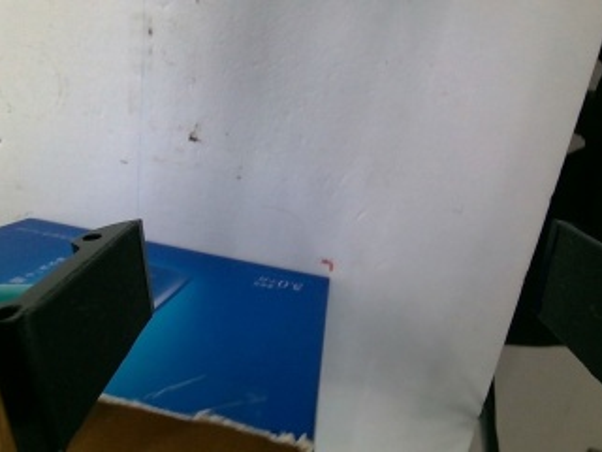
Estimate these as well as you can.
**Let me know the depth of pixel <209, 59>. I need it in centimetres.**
It's roughly 28.1 centimetres from the lens.

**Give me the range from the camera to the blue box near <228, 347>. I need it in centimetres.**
I'd estimate 20.6 centimetres.

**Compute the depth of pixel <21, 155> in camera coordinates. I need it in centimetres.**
31.3 centimetres from the camera.

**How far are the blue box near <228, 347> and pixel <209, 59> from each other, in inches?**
Roughly 7.6 inches.

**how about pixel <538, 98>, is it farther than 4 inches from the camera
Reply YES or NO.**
YES

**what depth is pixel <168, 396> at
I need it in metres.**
Its depth is about 0.167 metres.

